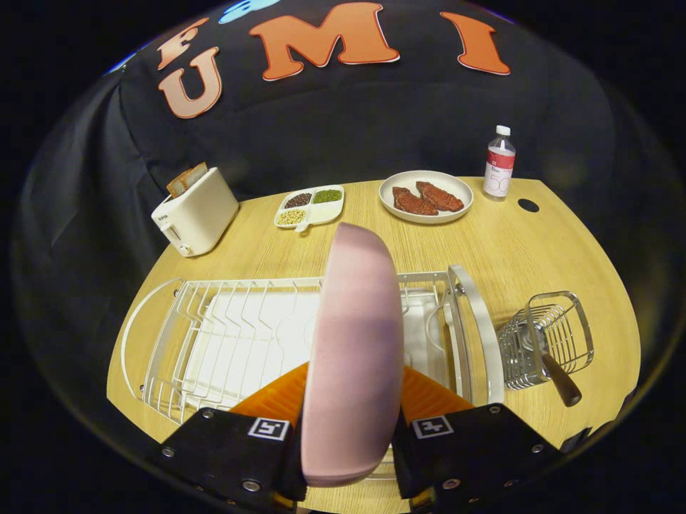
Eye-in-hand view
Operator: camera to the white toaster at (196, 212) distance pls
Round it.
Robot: From the viewpoint of this photo, the white toaster at (196, 212) is 42 centimeters away.
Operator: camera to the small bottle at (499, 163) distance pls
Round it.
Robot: From the viewpoint of this photo, the small bottle at (499, 163) is 35 centimeters away.
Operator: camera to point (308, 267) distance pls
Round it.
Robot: From the viewpoint of this photo, point (308, 267) is 38 centimeters away.
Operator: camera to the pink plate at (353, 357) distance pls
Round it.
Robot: From the viewpoint of this photo, the pink plate at (353, 357) is 8 centimeters away.
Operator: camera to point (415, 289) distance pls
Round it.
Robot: From the viewpoint of this photo, point (415, 289) is 29 centimeters away.
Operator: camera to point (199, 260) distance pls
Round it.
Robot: From the viewpoint of this photo, point (199, 260) is 48 centimeters away.
